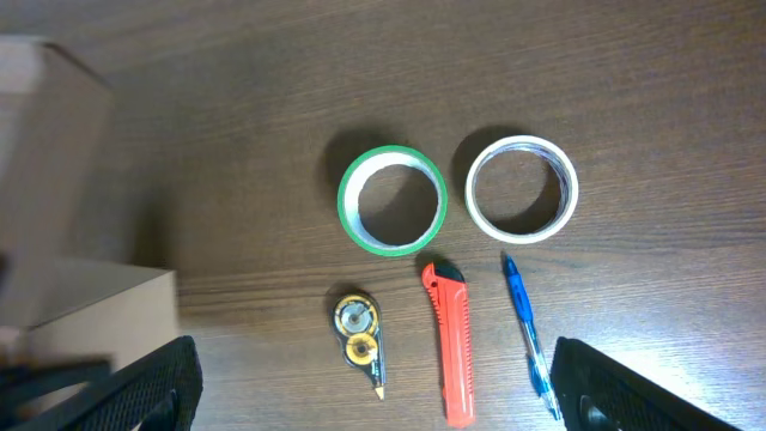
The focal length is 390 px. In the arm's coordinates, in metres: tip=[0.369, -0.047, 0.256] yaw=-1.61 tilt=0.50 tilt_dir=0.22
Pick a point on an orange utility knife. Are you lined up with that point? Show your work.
Orange utility knife: at (445, 285)
Spot straight below the gripper: (421, 269)
Offset right in the picture ≈ 0.022 m
Offset up in the picture ≈ -0.012 m
Picture right, in the arm's axes = (cos(yaw), sin(yaw)) = (cos(-1.61), sin(-1.61)) = (-0.039, -0.999)
Picture up, in the arm's axes = (-sin(yaw), cos(yaw)) = (0.999, -0.039)
Move = offset right × picture right + offset up × picture up = 0.022 × (-0.039, -0.999) + (-0.012) × (0.999, -0.039) = (-0.013, -0.022) m
Goal = tip + move = (0.369, -0.047) + (-0.013, -0.022) = (0.356, -0.069) m
Distance to move = √((-0.013)² + (-0.022)²) = 0.026 m
Lined up (within 0.02 m)? 0.026 ≥ 0.02, so no
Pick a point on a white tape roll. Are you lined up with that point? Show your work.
White tape roll: at (530, 144)
Spot straight below the gripper: (421, 269)
Offset right in the picture ≈ 0.093 m
Offset up in the picture ≈ 0.109 m
Picture right, in the arm's axes = (cos(yaw), sin(yaw)) = (cos(-1.61), sin(-1.61)) = (-0.039, -0.999)
Picture up, in the arm's axes = (-sin(yaw), cos(yaw)) = (0.999, -0.039)
Move = offset right × picture right + offset up × picture up = 0.093 × (-0.039, -0.999) + 0.109 × (0.999, -0.039) = (0.105, -0.097) m
Goal = tip + move = (0.369, -0.047) + (0.105, -0.097) = (0.474, -0.144) m
Distance to move = √(0.105² + (-0.097)²) = 0.143 m
Lined up (within 0.02 m)? 0.143 ≥ 0.02, so no
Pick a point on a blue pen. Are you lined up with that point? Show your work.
Blue pen: at (539, 366)
Spot straight below the gripper: (421, 269)
Offset right in the picture ≈ 0.102 m
Offset up in the picture ≈ -0.082 m
Picture right, in the arm's axes = (cos(yaw), sin(yaw)) = (cos(-1.61), sin(-1.61)) = (-0.039, -0.999)
Picture up, in the arm's axes = (-sin(yaw), cos(yaw)) = (0.999, -0.039)
Move = offset right × picture right + offset up × picture up = 0.102 × (-0.039, -0.999) + (-0.082) × (0.999, -0.039) = (-0.086, -0.099) m
Goal = tip + move = (0.369, -0.047) + (-0.086, -0.099) = (0.283, -0.146) m
Distance to move = √((-0.086)² + (-0.099)²) = 0.131 m
Lined up (within 0.02 m)? 0.131 ≥ 0.02, so no
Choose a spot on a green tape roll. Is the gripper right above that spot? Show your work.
Green tape roll: at (387, 156)
Spot straight below the gripper: (421, 269)
Offset right in the picture ≈ -0.027 m
Offset up in the picture ≈ 0.096 m
Picture right, in the arm's axes = (cos(yaw), sin(yaw)) = (cos(-1.61), sin(-1.61)) = (-0.039, -0.999)
Picture up, in the arm's axes = (-sin(yaw), cos(yaw)) = (0.999, -0.039)
Move = offset right × picture right + offset up × picture up = -0.027 × (-0.039, -0.999) + 0.096 × (0.999, -0.039) = (0.097, 0.023) m
Goal = tip + move = (0.369, -0.047) + (0.097, 0.023) = (0.466, -0.024) m
Distance to move = √(0.097² + 0.023²) = 0.100 m
Lined up (within 0.02 m)? 0.100 ≥ 0.02, so no
